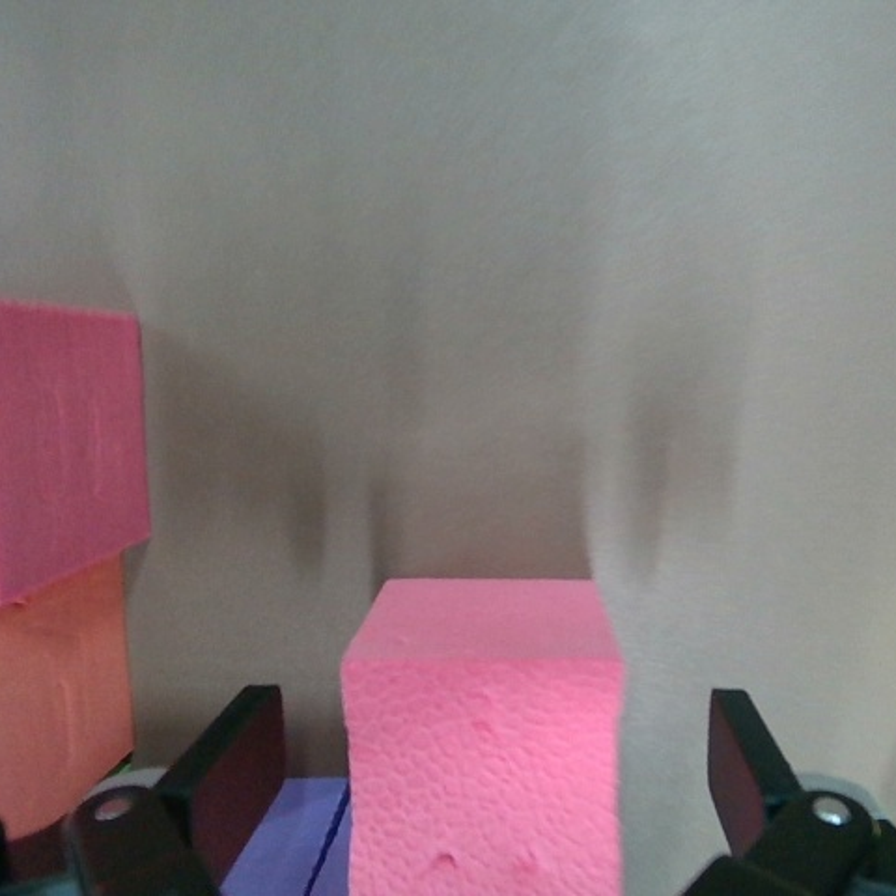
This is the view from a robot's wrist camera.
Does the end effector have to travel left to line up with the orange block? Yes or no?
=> Yes
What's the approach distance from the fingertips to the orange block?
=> 0.6 centimeters
